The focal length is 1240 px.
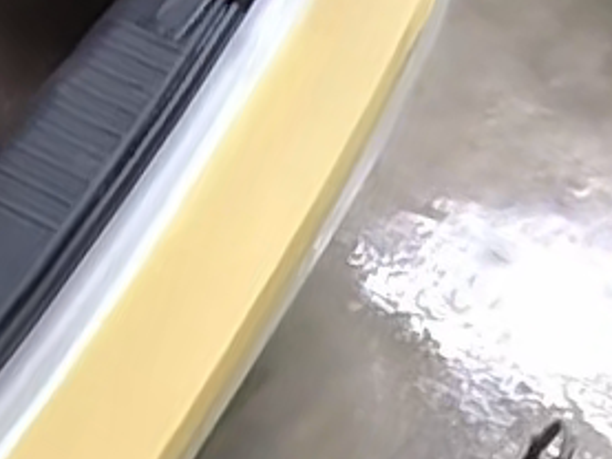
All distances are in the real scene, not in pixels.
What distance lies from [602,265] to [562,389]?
0.172 meters

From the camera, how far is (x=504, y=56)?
1.748 meters

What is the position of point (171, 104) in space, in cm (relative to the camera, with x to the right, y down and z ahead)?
(-9.1, -8.5, 84.0)

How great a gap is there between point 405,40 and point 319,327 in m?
0.546

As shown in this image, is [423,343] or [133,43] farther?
[423,343]

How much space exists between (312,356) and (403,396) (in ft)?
0.382

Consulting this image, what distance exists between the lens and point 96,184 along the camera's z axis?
787 mm

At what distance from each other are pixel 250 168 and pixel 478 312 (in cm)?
67.1

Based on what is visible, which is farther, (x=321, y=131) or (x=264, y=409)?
(x=264, y=409)

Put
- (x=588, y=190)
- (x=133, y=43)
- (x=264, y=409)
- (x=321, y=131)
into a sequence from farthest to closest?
(x=588, y=190) > (x=264, y=409) > (x=321, y=131) > (x=133, y=43)

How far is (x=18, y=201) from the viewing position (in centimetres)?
77.1

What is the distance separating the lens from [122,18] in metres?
0.859

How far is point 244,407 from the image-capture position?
1.394 meters

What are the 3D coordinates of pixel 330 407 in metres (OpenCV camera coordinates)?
(0.028, 0.203, 1.425)

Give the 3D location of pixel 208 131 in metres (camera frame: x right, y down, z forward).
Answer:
(-0.068, -0.069, 0.870)

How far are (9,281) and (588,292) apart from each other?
36.80 inches

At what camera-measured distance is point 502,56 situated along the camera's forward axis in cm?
174.8

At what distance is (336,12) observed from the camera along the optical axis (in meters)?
0.950

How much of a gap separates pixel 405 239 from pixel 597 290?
0.798ft

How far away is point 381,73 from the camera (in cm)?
97.3

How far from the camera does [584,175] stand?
5.384 feet

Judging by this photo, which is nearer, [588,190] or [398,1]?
[398,1]

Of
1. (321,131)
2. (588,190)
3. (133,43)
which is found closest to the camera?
(133,43)
